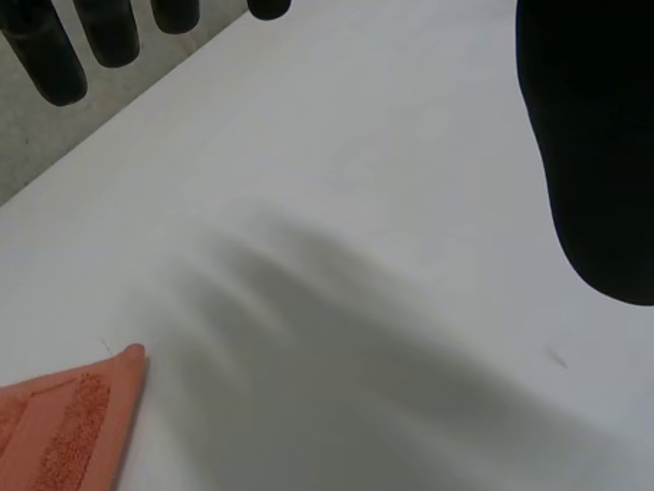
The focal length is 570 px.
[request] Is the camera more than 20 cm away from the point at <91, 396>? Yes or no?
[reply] yes
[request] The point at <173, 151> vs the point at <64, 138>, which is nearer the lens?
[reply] the point at <173, 151>
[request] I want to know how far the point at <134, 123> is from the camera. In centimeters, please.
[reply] 52.6 cm
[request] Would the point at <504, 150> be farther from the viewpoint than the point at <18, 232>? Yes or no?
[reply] no
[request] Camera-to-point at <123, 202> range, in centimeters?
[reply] 40.1 cm
